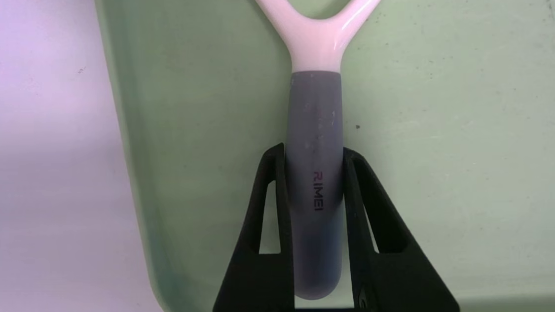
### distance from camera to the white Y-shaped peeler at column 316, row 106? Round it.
It's 10 centimeters away.

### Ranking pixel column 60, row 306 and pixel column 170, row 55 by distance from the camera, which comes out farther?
Pixel column 60, row 306 is the more distant one.

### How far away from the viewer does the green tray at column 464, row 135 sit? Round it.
The depth is 11 centimeters.

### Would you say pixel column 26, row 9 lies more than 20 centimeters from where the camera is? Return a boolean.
False

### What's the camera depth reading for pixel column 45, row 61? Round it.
Maybe 12 centimeters.

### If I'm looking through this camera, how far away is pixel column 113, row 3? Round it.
Approximately 12 centimeters.

